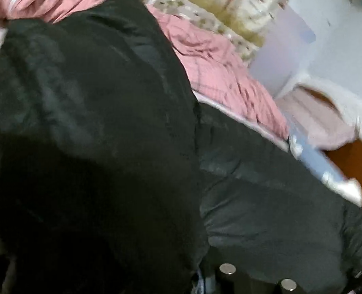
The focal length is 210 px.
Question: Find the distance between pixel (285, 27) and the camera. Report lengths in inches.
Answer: 49.3 inches

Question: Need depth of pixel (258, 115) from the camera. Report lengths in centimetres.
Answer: 74.8 centimetres

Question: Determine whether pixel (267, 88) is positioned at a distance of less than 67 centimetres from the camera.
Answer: no

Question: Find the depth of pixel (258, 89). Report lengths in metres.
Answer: 0.764 metres

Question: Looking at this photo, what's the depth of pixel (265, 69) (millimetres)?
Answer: 1455 millimetres

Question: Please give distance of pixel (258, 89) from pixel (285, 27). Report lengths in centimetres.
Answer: 98.8 centimetres

